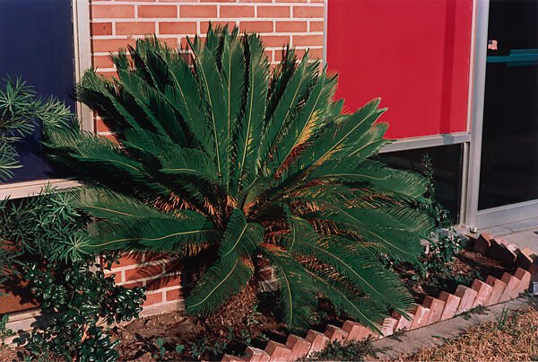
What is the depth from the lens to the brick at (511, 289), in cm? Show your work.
Edge pixels: (505, 272), (503, 301)
True size parallel to the image plane ≈ 20.5 cm
Apparent size = √((505 - 503)² + (301 - 272)²) = 29 px
Focal length ≈ 650 px
Depth = focal length × true size / apparent size = 650 × 20.5 / 29 = 459.5 cm
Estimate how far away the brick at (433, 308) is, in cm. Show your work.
Edge pixels: (430, 296), (430, 323)
True size parallel to the image plane ≈ 17.9 cm
Apparent size = 323 - 296 = 27 px
Depth = focal length × true size / apparent size = 650 × 17.9 / 27 = 430.9 cm
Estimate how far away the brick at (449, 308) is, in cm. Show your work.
Edge pixels: (444, 291), (444, 320)
True size parallel to the image plane ≈ 18.9 cm
Apparent size = 320 - 291 = 29 px
Depth = focal length × true size / apparent size = 650 × 18.9 / 29 = 423.6 cm
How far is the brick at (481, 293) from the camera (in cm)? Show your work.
Edge pixels: (476, 279), (476, 306)
True size parallel to the image plane ≈ 18.8 cm
Apparent size = 306 - 279 = 27 px
Depth = focal length × true size / apparent size = 650 × 18.8 / 27 = 452.6 cm
